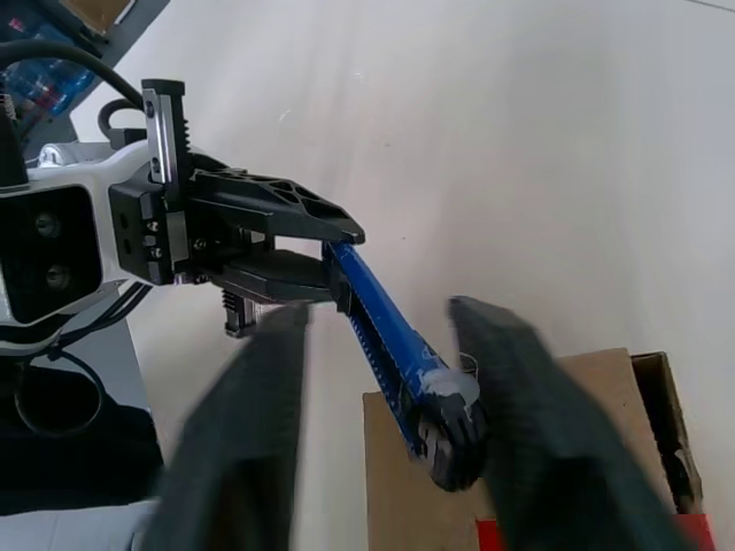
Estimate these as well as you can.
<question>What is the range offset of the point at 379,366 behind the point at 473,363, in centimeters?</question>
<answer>2.5 cm</answer>
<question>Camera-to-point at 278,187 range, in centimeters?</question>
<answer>15.8 cm</answer>
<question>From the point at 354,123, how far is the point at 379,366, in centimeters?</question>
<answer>24.4 cm</answer>
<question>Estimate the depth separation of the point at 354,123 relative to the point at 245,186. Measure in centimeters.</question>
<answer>16.1 cm</answer>
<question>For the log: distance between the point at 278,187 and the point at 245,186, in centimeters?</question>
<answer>1.1 cm</answer>
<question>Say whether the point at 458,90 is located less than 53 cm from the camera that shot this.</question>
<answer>Yes</answer>
